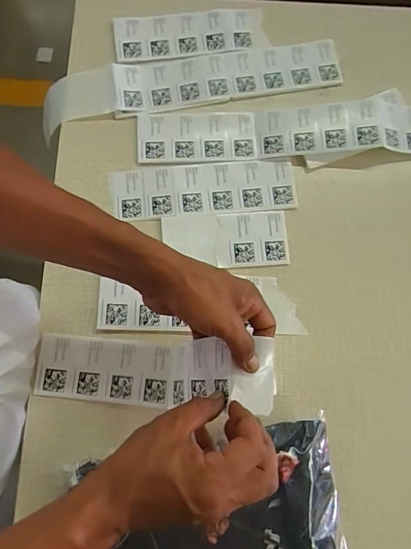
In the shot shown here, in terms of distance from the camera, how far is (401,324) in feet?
1.584

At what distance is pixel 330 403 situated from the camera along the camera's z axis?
0.460 meters

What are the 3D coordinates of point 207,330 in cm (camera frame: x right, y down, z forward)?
(0.1, 4.5, 32.0)

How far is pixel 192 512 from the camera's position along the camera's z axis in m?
0.282

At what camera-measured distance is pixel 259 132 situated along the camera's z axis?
0.496 meters

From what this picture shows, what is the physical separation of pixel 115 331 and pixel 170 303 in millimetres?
158

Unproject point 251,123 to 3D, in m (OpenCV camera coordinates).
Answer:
(0.059, -0.194, 0.498)

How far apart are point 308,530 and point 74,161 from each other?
0.470 m

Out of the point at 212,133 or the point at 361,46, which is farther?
the point at 361,46

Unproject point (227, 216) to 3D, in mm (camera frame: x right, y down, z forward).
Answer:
(26, -72, 483)

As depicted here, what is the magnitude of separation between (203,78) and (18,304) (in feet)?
1.177

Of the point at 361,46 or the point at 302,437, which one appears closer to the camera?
the point at 302,437

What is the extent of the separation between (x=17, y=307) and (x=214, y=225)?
0.786 feet

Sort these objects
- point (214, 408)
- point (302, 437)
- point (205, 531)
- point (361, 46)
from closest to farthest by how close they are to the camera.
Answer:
point (214, 408)
point (205, 531)
point (302, 437)
point (361, 46)

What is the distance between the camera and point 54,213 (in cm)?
28.8

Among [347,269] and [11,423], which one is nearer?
[11,423]

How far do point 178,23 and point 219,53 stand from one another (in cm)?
7.1

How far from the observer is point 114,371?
442mm

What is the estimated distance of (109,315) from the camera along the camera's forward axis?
0.450m

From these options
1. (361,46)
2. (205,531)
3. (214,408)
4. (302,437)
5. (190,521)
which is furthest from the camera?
(361,46)

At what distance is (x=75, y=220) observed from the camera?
0.292 metres

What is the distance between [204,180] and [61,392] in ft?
0.979

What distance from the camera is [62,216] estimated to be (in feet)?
0.949
